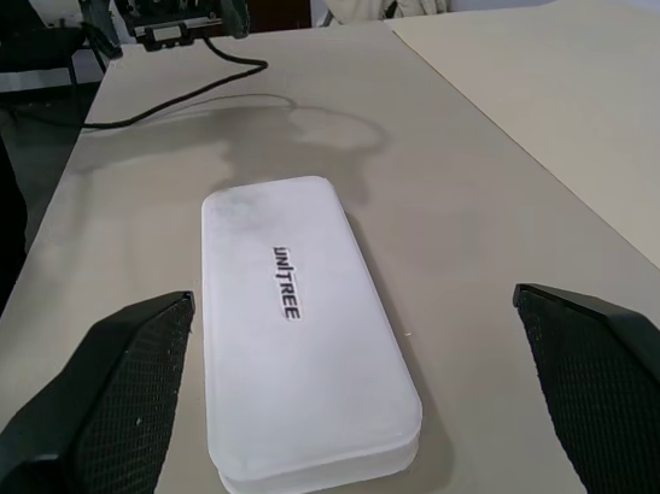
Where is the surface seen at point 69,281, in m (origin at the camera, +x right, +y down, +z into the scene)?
(-0.165, 0.022, 0.295)

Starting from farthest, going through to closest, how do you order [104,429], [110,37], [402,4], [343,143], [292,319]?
[402,4] → [343,143] → [110,37] → [292,319] → [104,429]

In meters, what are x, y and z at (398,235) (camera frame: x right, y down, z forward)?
(0.046, -0.008, 0.320)

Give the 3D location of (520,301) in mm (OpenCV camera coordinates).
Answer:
(41, 12, 104)

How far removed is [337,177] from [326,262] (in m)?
0.13

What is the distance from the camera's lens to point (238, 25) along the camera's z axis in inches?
12.47

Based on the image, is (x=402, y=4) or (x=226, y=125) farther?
(x=402, y=4)

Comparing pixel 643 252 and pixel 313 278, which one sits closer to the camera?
pixel 313 278

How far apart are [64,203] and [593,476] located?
0.38 m

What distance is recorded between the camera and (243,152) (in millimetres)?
409

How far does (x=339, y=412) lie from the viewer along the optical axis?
0.622ft

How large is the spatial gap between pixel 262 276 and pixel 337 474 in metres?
0.11

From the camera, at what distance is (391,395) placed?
195mm

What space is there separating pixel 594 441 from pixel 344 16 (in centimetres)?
117.4

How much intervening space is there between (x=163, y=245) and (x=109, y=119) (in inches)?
8.41

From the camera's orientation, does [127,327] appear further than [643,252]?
No

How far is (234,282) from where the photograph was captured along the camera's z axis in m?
0.25

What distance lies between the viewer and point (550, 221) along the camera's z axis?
1.084ft

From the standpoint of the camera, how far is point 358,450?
17.9 centimetres

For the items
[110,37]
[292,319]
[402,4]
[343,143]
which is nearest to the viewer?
[292,319]

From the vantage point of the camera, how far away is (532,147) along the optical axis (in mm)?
411

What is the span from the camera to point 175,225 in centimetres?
33.6

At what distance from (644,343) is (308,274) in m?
0.19
